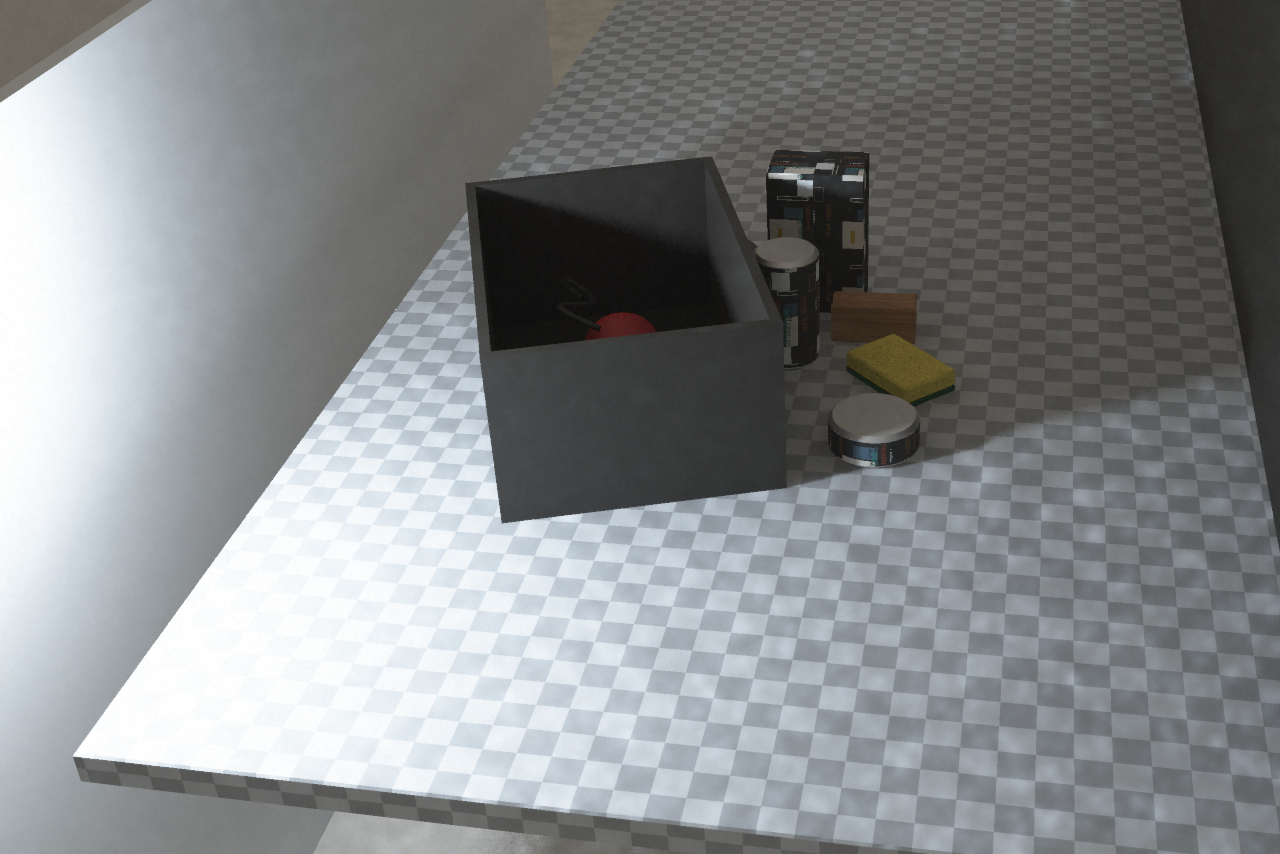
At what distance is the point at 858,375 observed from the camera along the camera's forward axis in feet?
5.388

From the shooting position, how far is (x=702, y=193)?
1733 mm

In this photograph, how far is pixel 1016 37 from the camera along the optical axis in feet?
8.127

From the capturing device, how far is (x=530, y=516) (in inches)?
57.92

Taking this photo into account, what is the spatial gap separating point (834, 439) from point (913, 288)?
35.5cm

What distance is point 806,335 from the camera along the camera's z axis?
165.0cm

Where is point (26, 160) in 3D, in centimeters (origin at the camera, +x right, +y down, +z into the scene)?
(-51.8, -22.5, 138.4)

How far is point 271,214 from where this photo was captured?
1.845 m

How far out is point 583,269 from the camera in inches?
69.34

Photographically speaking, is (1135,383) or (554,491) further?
(1135,383)

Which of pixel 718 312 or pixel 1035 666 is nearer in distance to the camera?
pixel 1035 666

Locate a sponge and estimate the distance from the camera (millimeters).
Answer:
(900,370), 1608 millimeters

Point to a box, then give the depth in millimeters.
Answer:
[823, 213], 1709 millimeters

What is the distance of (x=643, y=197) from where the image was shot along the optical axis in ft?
5.665

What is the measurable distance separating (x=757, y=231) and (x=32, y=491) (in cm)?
90.2

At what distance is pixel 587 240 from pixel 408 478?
0.357m

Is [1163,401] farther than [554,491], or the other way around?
[1163,401]

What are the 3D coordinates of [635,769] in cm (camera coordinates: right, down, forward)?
(-0.3, 24.9, 119.3)

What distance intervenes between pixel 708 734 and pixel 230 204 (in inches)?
33.71
